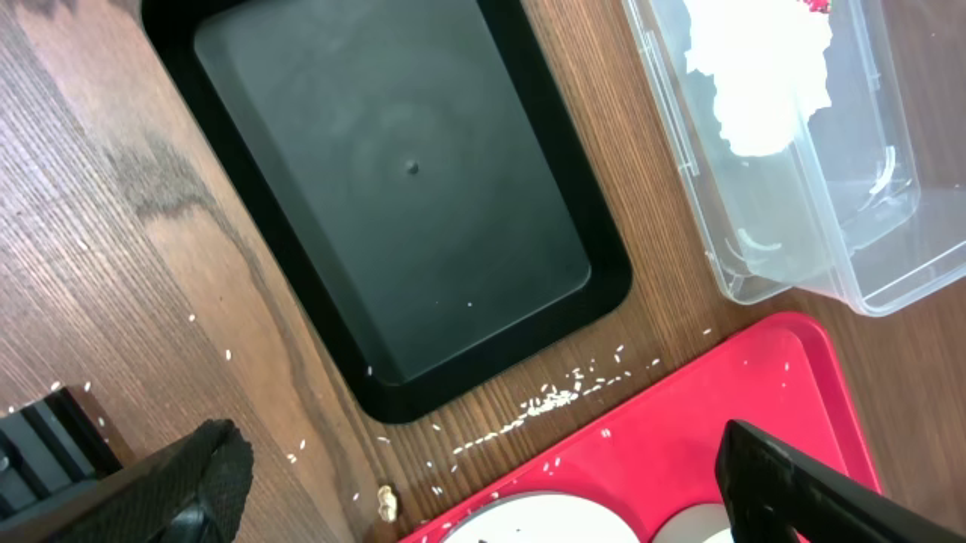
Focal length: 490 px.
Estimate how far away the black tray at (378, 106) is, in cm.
30.8
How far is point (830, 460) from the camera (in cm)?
41.4
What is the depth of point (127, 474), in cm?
6.9
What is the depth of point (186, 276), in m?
0.293
